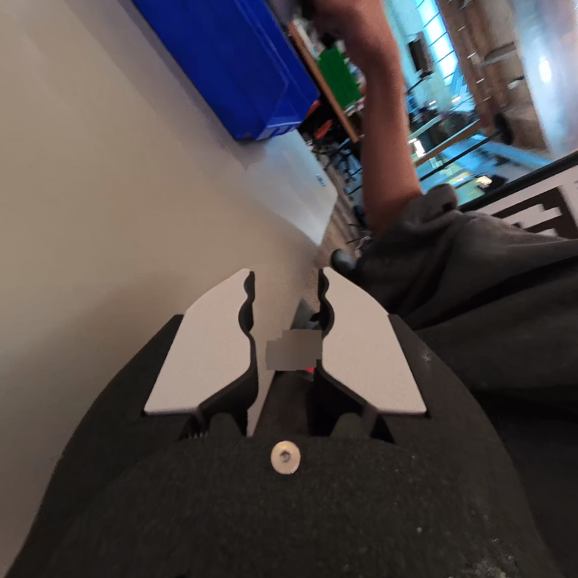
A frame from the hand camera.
Camera-to-pixel (x=199, y=267) range?
That's 209 mm.
Estimate, in the real 3D scene, the distance from pixel (x=224, y=374) to the bin at (x=225, y=62).
My estimate is 378 mm.
Depth to the bin at (x=225, y=62), please.
About 294 mm from the camera.
So how far is pixel (x=284, y=491) from pixel (x=488, y=10)?
About 7076 mm, straight-line.
